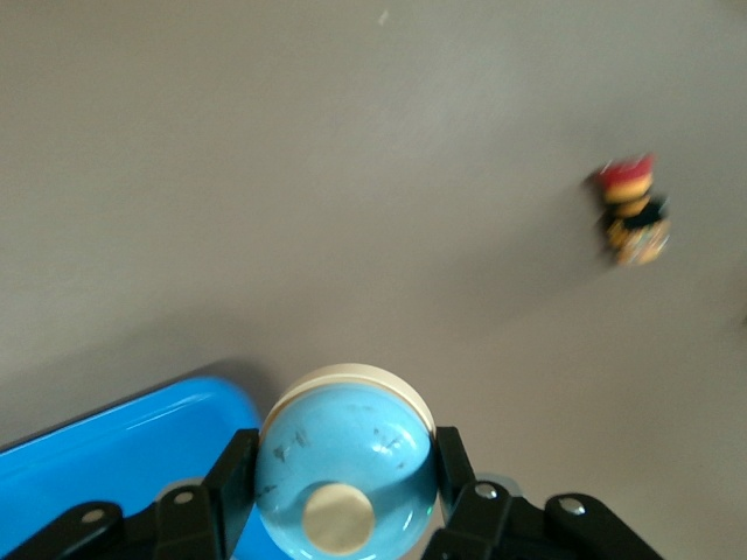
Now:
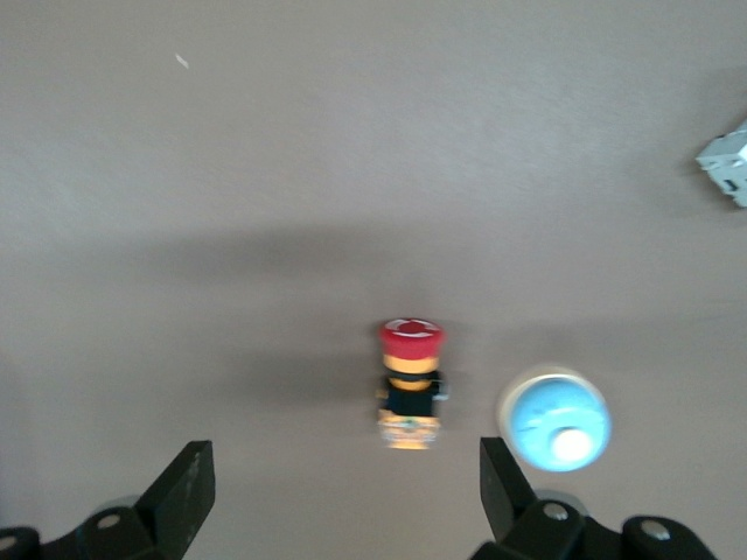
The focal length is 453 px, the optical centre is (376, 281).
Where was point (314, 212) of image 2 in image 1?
[515, 107]
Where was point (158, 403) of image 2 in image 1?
[436, 314]
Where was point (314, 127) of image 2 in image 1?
[497, 40]
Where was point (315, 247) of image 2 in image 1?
[524, 134]
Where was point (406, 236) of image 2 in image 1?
[585, 101]
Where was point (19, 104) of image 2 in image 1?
[258, 97]
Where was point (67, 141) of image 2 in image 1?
[305, 115]
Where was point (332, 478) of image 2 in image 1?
[586, 320]
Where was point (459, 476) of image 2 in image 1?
[675, 278]
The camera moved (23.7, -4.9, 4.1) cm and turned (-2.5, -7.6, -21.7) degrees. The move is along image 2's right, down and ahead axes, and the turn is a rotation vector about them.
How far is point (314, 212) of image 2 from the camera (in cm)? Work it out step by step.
Match in image 1: (515, 107)
Lens distortion: small
Without the rotation = (515, 107) rotated by (2.5, 7.6, 21.7) degrees = (650, 154)
Disparity in x = 650 − 314 = 336 px
Pixels from centre = 650 − 376 = 274 px
Depth = (focal length × move right − pixels from centre × move ahead) ÷ disparity = (453 × 23.7 − 274 × 4.1) ÷ 336 = (10736.1 − 1123.4) ÷ 336 = 9612.7 ÷ 336 = 28.6 cm
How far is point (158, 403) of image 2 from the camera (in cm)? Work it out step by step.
Match in image 1: (436, 314)
Lens distortion: small
Without the rotation = (436, 314) rotated by (2.5, 7.6, 21.7) degrees = (484, 327)
Disparity in x = 484 − 158 = 326 px
Pixels from centre = 484 − 376 = 108 px
Depth = (focal length × move right − pixels from centre × move ahead) ÷ disparity = (453 × 23.7 − 108 × 4.1) ÷ 326 = (10736.1 − 442.8) ÷ 326 = 10293.3 ÷ 326 = 31.6 cm
